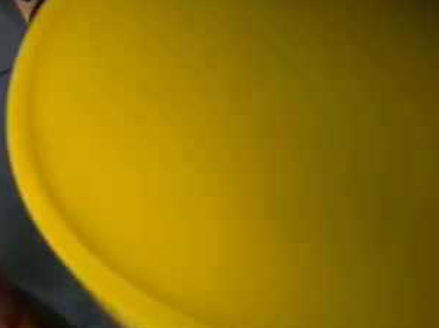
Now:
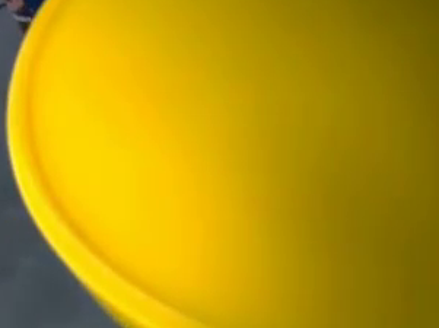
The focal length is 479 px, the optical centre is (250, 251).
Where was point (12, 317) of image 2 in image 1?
[80, 303]
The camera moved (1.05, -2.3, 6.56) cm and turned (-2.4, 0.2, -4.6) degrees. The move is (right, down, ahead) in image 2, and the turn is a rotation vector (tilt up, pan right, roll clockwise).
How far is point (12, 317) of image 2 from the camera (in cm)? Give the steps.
Match in image 1: (80, 303)
Lens distortion: small
With the camera's turn undone = (80, 303) rotated by (2.4, -0.2, 4.6) degrees = (76, 269)
Parallax in x = 76 - 12 = 64 px
Pixels from centre = 76 - 250 = -174 px
Depth = (focal length × move right - pixels from centre × move ahead) / parallax = (479 × 1.05 - (-174) × 6.56) / 64 = (502.95 - (-1141.44)) / 64 = 1644.39 / 64 = 25.7 cm
